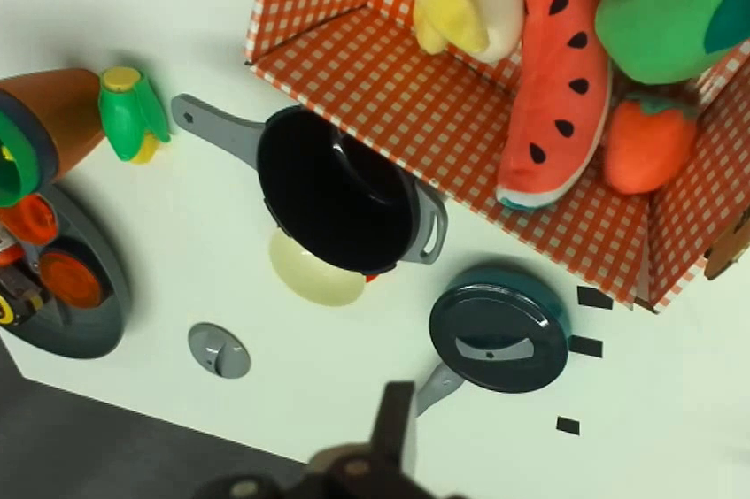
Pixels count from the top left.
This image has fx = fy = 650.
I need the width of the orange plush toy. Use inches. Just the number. 1.9
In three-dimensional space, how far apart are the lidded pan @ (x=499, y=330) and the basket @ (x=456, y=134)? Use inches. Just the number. 6.7
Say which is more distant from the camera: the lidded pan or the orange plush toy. lidded pan
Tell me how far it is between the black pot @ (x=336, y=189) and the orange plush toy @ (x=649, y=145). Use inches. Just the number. 8.8
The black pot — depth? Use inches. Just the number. 18.6
